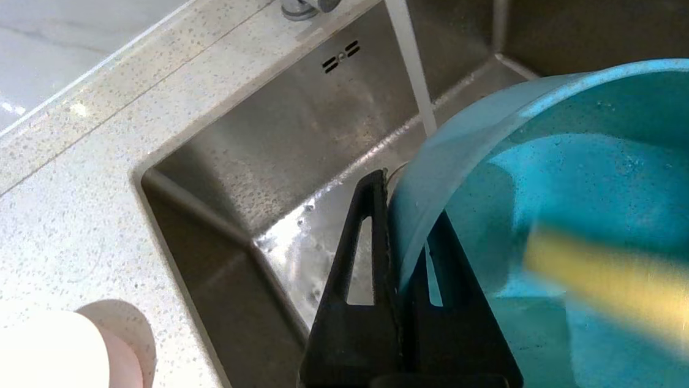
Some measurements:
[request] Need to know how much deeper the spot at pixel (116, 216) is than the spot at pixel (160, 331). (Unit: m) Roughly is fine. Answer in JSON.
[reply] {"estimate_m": 0.07}
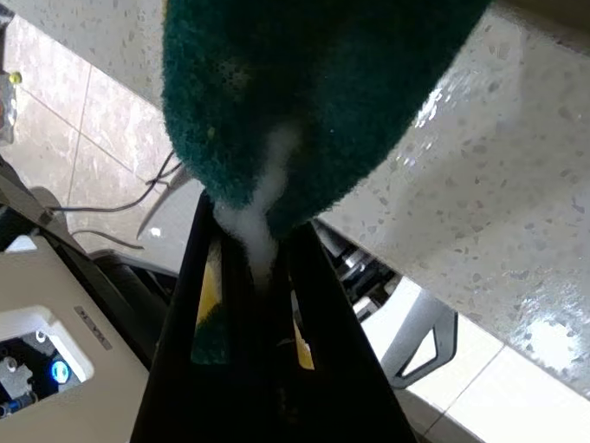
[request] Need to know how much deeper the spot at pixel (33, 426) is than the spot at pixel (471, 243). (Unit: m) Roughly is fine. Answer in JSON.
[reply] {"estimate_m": 0.06}
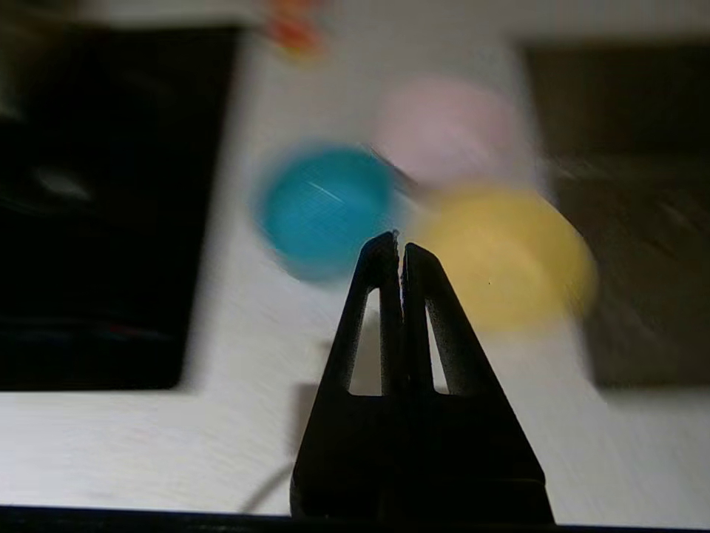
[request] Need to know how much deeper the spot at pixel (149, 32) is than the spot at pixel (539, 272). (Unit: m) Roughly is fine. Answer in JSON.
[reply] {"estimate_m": 0.16}
